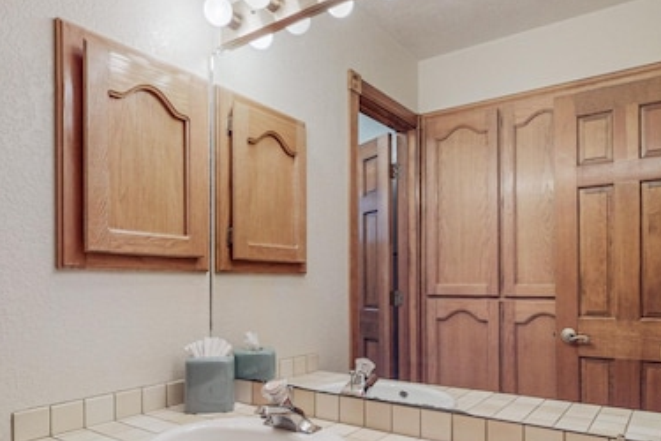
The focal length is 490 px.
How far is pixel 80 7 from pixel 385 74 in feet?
2.44

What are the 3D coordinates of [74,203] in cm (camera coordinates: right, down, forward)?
(-59, -3, 123)

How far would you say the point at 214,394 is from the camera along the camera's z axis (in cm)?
128

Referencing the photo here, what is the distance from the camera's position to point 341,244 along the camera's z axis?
1369 mm

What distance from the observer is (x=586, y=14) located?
942 millimetres

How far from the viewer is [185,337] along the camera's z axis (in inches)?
56.3

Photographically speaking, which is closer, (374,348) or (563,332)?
(563,332)

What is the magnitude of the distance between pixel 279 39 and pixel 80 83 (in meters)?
0.58

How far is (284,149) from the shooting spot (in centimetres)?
154

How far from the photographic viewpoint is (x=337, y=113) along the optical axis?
4.69 feet

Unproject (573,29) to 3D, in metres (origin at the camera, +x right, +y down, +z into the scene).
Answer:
(0.47, -0.36, 0.95)

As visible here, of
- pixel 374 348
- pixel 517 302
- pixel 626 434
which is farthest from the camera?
pixel 374 348

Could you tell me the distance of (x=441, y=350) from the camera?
108 centimetres

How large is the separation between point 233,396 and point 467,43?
105 centimetres

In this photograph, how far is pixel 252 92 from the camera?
1610 millimetres

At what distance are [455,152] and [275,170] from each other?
63cm

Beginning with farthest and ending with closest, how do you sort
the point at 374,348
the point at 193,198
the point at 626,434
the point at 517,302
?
the point at 193,198 > the point at 374,348 > the point at 517,302 > the point at 626,434

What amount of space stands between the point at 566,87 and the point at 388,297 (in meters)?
0.60

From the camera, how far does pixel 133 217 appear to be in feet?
4.38

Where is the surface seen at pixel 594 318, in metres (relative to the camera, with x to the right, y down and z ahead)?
(0.50, 0.18, 0.86)

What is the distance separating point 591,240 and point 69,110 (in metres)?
1.18

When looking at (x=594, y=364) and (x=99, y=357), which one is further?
(x=99, y=357)

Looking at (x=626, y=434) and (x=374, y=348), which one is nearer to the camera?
(x=626, y=434)
